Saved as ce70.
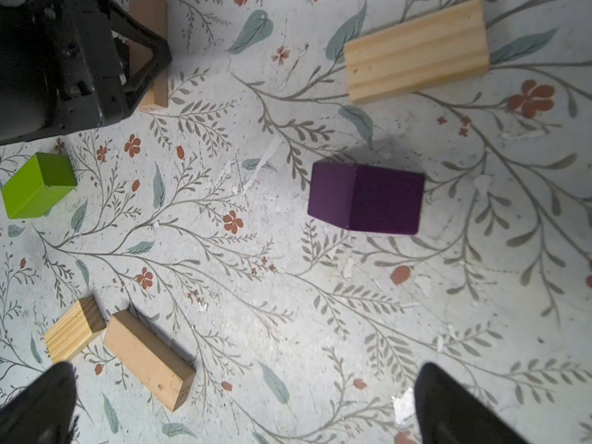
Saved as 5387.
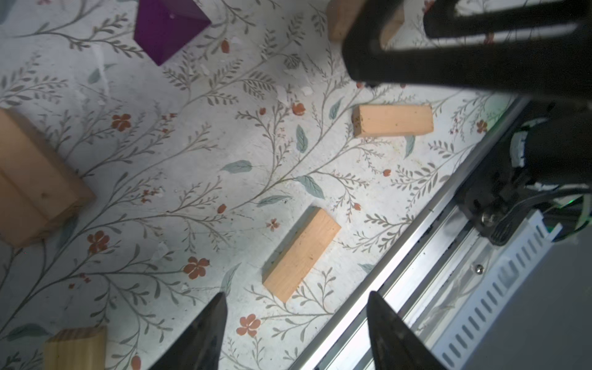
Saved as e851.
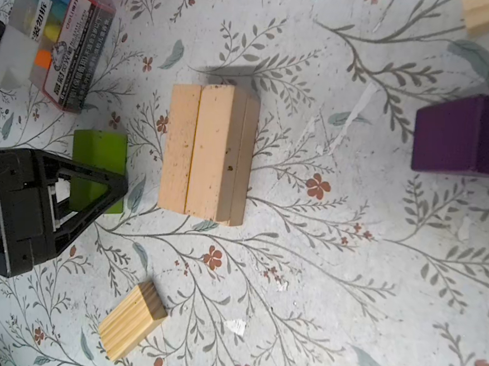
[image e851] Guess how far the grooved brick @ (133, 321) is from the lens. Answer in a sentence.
I'd say 274 millimetres.
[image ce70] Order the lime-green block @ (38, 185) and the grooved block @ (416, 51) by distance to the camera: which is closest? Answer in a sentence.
That would be the grooved block.
